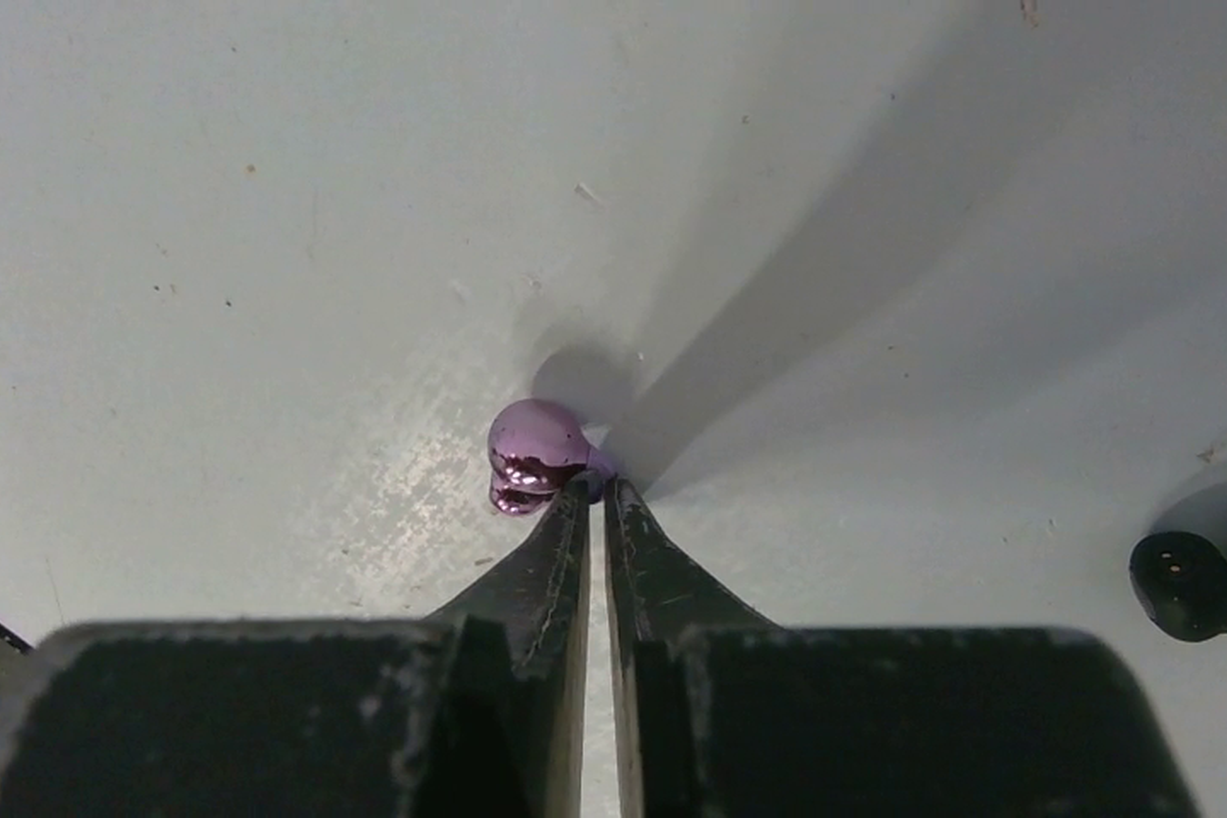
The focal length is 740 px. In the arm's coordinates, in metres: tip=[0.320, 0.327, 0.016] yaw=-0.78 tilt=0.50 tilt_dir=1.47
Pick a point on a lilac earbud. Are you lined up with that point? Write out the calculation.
Lilac earbud: at (542, 452)
Going straight down, the gripper lands at: (603, 487)
Gap right in the picture ≈ -0.010 m
Gap up in the picture ≈ 0.010 m
Picture right, in the arm's axes = (cos(yaw), sin(yaw)) = (cos(-0.78), sin(-0.78)) = (0.711, -0.703)
Picture up, in the arm's axes = (-sin(yaw), cos(yaw)) = (0.703, 0.711)
Move = gap right · picture right + gap up · picture up = -0.010 · (0.711, -0.703) + 0.010 · (0.703, 0.711) = (0.000, 0.014) m
Goal = tip + move = (0.320, 0.327) + (0.000, 0.014) = (0.320, 0.341) m
Length of the move = √(0.000² + 0.014²) = 0.014 m
Lined up (within 0.02 m)? 0.014 < 0.02, so yes
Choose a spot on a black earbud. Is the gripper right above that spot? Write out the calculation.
Black earbud: at (1198, 604)
Going straight down, the gripper lands at: (603, 487)
Gap right in the picture ≈ 0.099 m
Gap up in the picture ≈ 0.009 m (as if seen from straight overhead; perspective puts the point's pixel below the landing spot)
Picture right, in the arm's axes = (cos(yaw), sin(yaw)) = (cos(-0.78), sin(-0.78)) = (0.711, -0.703)
Picture up, in the arm's axes = (-sin(yaw), cos(yaw)) = (0.703, 0.711)
Move = gap right · picture right + gap up · picture up = 0.099 · (0.711, -0.703) + 0.009 · (0.703, 0.711) = (0.077, -0.063) m
Goal = tip + move = (0.320, 0.327) + (0.077, -0.063) = (0.397, 0.264) m
Length of the move = √(0.077² + (-0.063)²) = 0.099 m
Lined up (within 0.02 m)? 0.099 ≥ 0.02, so no
